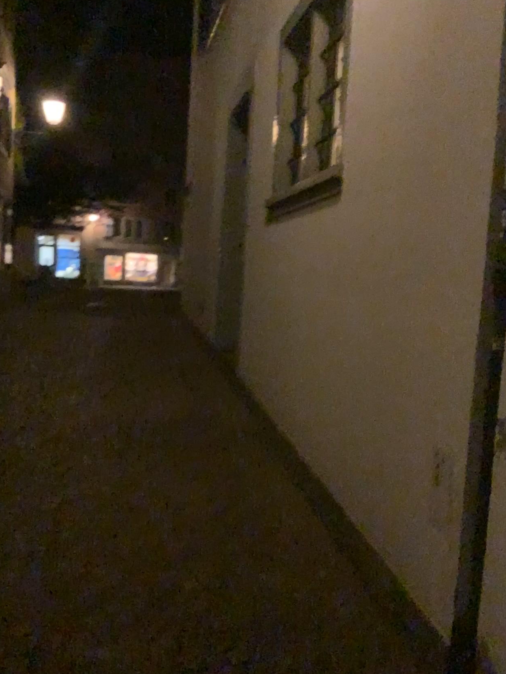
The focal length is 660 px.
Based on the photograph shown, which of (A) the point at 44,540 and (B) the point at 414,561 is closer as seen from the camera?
(B) the point at 414,561

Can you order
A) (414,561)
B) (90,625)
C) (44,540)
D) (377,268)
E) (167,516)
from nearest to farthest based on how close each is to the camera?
1. (414,561)
2. (90,625)
3. (377,268)
4. (44,540)
5. (167,516)

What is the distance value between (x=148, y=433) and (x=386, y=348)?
2.72 meters

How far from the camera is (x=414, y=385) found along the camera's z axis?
248 centimetres

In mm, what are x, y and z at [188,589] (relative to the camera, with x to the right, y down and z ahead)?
(-281, 1102, 2885)

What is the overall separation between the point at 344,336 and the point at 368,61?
1.31 metres

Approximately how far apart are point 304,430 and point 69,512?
55.4 inches

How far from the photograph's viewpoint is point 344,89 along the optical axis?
11.1 ft

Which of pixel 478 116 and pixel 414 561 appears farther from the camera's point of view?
pixel 414 561

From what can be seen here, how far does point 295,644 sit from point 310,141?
3013 mm

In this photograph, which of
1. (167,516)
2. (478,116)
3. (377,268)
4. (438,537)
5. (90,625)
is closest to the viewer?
(478,116)

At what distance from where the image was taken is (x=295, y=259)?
431 centimetres

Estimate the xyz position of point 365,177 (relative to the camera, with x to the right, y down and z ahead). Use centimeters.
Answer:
(53, -75, 307)

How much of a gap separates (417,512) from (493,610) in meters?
0.53

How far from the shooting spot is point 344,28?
343 centimetres

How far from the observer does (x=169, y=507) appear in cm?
373

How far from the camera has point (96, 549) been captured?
3.22m

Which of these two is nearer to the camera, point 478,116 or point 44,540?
point 478,116

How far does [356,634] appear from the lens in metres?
2.60

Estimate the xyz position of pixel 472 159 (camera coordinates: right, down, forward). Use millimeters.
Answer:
(715, -580, 2121)

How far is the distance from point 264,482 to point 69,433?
5.43ft

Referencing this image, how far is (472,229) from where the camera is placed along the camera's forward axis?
2.12 metres

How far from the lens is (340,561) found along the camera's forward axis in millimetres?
3157
